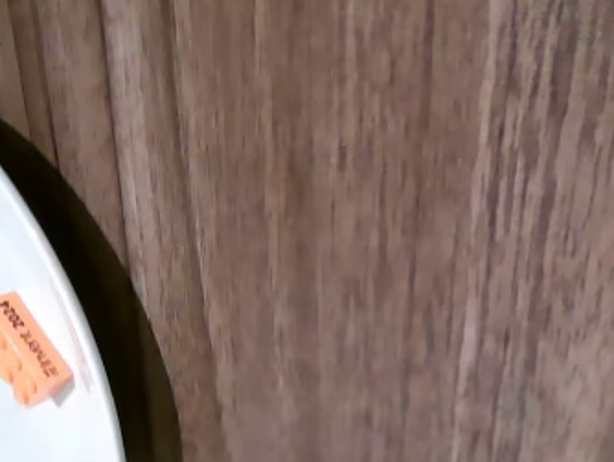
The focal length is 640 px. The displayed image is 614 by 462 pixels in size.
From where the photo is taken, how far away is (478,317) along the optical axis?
127 mm

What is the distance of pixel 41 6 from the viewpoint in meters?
0.201

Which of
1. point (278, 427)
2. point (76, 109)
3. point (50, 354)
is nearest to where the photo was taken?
point (278, 427)

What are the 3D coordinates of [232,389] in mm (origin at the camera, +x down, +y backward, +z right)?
(47, -185, -22)

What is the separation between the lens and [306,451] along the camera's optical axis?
0.170 meters

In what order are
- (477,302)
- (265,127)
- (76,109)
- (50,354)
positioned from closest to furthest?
(477,302) → (265,127) → (76,109) → (50,354)

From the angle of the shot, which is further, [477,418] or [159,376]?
[159,376]

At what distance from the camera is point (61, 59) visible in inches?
7.90

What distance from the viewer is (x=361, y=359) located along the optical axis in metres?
0.150

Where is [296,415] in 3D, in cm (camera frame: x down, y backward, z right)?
(5.0, -17.0, -0.3)

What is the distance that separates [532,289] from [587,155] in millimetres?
26

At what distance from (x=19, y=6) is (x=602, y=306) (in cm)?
18.7

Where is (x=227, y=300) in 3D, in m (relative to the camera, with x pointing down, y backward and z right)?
(0.020, -0.178, -0.022)

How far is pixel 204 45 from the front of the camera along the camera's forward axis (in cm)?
16.1

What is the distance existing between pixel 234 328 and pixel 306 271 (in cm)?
3.5

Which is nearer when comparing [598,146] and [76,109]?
[598,146]

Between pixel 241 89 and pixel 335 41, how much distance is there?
0.030 meters

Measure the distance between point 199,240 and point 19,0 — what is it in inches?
3.70

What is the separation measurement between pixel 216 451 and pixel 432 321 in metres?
0.099

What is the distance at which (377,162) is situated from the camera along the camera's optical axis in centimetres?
13.6

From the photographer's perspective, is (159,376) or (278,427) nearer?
(278,427)

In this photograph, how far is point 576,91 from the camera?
0.352 feet

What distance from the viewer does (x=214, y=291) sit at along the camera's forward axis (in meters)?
0.180
